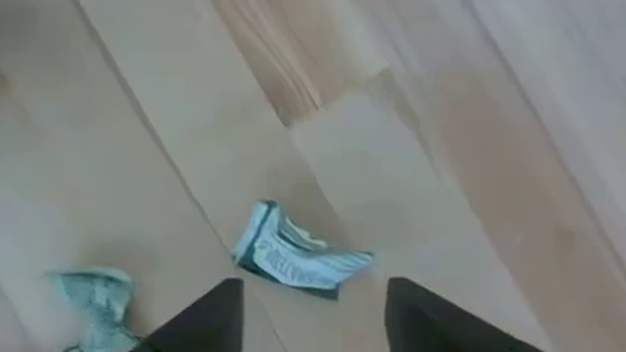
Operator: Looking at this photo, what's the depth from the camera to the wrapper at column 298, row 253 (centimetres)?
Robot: Estimated at 18.1 cm.
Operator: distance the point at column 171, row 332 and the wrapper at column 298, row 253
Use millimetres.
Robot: Roughly 108 mm.
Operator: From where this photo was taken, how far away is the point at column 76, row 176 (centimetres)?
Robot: Depth: 19.3 cm.
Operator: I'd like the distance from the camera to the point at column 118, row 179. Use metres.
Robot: About 0.192 m from the camera.
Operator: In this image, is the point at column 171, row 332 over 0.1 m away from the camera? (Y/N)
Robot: N
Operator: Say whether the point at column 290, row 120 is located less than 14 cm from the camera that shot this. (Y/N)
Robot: N
